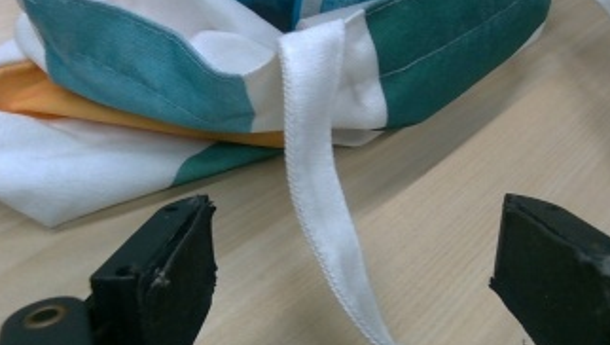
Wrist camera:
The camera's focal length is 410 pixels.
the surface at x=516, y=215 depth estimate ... 8.8 centimeters
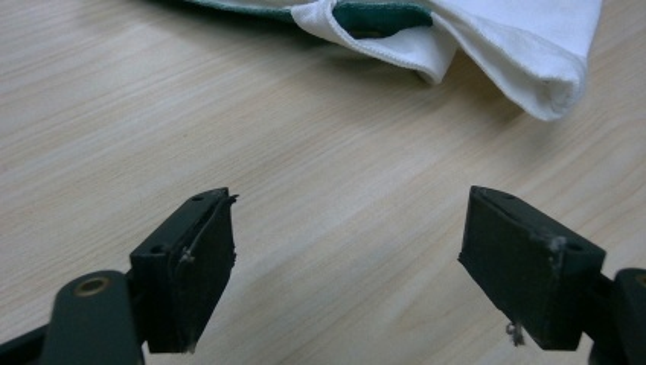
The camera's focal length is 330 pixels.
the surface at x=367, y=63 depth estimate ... 18.5 centimeters
